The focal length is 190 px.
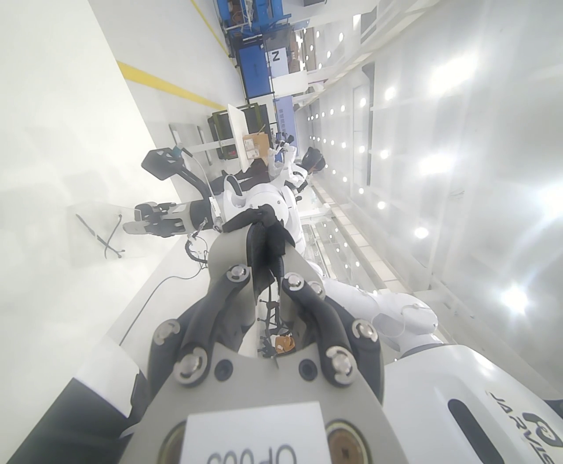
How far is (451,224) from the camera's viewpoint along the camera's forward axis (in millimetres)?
3991

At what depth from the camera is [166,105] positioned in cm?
183.9

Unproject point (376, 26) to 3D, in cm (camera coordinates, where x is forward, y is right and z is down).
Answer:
(447.0, 240.4, -464.9)

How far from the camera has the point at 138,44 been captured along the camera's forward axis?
158.9 centimetres

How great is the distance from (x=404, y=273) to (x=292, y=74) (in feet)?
20.964

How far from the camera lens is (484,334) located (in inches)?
148.30

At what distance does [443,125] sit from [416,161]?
785 mm

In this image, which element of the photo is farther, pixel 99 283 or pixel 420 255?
pixel 420 255

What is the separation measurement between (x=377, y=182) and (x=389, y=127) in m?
1.386

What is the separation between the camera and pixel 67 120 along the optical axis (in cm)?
31.1

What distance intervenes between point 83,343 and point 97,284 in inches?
3.27

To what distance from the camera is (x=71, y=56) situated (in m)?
0.333

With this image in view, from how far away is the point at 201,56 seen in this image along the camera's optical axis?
2.975 m

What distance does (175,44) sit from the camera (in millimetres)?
2213

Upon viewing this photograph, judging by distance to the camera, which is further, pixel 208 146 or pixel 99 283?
pixel 208 146

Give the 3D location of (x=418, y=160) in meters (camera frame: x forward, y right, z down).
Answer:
(4.379, 3.306, -1.570)

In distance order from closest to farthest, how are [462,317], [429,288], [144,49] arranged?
[144,49], [462,317], [429,288]

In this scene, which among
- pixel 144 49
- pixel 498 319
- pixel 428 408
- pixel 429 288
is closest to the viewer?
pixel 428 408

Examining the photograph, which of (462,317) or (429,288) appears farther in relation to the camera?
(429,288)

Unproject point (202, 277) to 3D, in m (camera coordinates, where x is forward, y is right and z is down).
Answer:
(2.025, -0.706, 0.486)

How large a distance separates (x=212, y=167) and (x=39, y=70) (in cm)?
250.2

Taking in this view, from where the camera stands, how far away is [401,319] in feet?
1.555

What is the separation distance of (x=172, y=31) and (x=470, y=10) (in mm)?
4711
